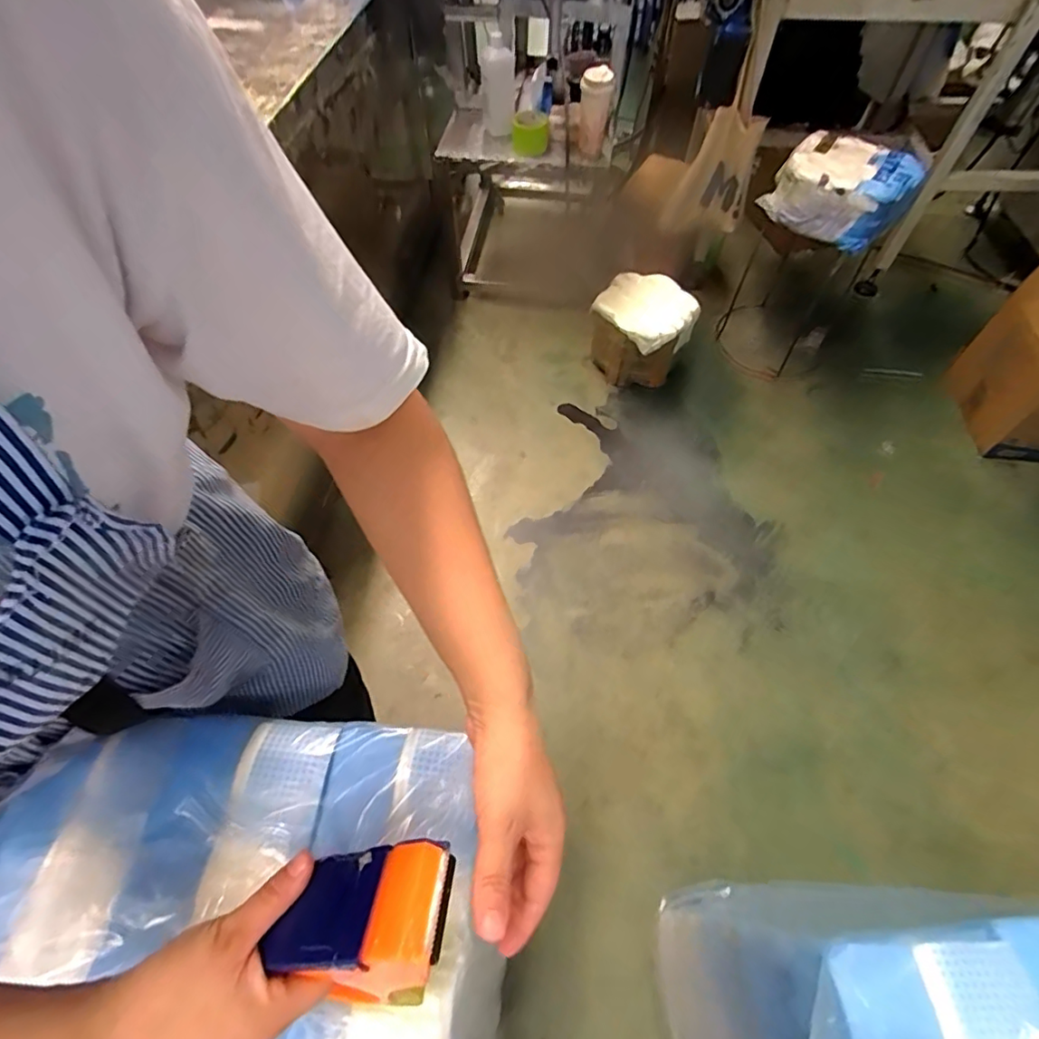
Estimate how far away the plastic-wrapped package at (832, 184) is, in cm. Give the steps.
Edge pixels: (915, 137), (835, 248)
Physical size ~ 36.1 cm
Size in the image = sqrt((915 - 835)**2 + (248 - 137)**2) = 137 px
Focal length ~ 540 px
Depth = focal length * physical size / size in the image = 540 * 36.1 / 137 = 142.3 cm
